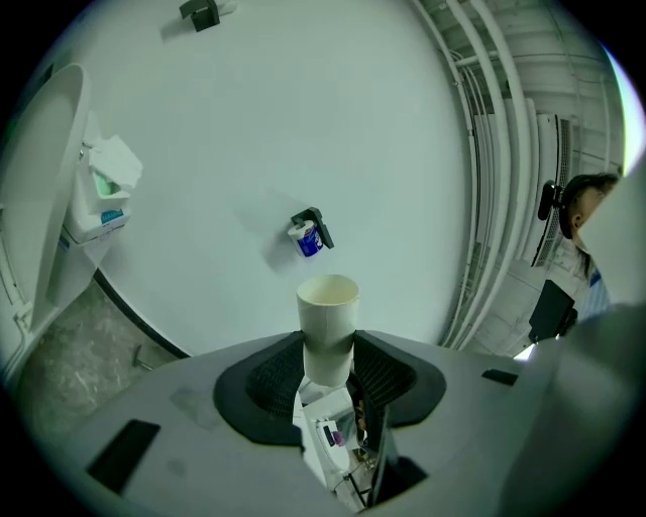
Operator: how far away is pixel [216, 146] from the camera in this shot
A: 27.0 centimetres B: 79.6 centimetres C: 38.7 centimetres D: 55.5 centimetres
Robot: C: 38.7 centimetres
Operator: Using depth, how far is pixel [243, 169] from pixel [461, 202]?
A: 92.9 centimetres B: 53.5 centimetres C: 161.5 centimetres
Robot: C: 161.5 centimetres
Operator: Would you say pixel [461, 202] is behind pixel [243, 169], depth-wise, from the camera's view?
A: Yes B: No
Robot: A: Yes
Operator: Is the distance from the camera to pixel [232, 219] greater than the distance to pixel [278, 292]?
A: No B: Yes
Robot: A: No
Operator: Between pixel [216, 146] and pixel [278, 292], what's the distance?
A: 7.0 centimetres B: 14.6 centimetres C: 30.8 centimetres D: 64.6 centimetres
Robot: D: 64.6 centimetres
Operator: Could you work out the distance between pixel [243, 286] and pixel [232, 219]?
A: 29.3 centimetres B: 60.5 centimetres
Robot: A: 29.3 centimetres
